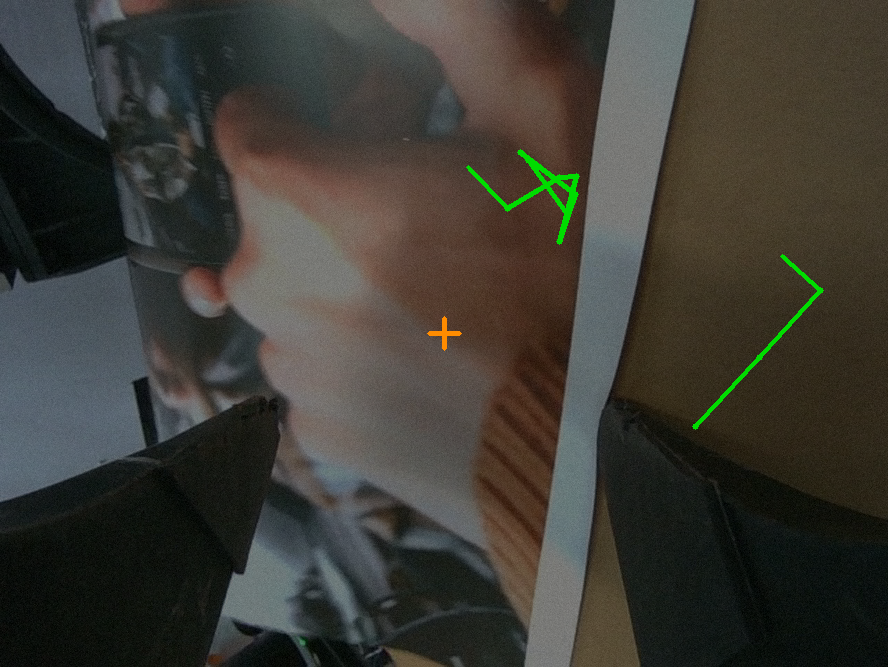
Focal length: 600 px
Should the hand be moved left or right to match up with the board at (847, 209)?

right

